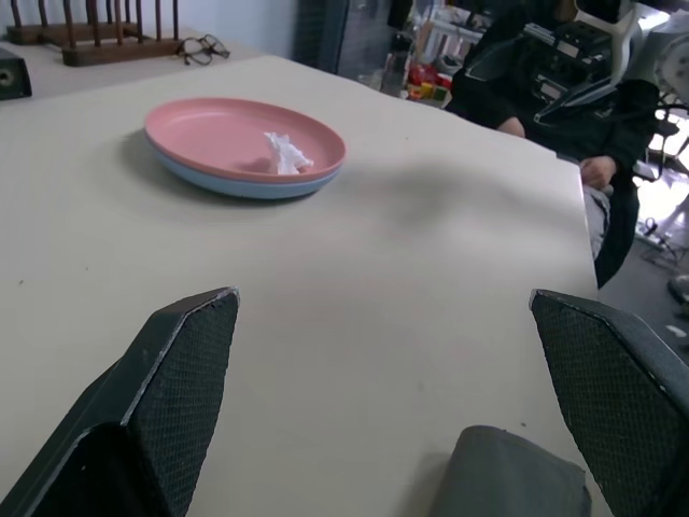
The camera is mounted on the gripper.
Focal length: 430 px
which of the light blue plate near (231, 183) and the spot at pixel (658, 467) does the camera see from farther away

light blue plate near (231, 183)

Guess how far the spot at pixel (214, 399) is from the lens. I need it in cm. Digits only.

8.5

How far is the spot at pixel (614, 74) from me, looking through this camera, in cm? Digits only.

33.3

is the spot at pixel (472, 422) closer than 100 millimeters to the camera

Nope

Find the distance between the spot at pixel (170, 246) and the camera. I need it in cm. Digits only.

29.0

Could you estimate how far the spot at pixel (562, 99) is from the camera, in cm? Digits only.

35.0

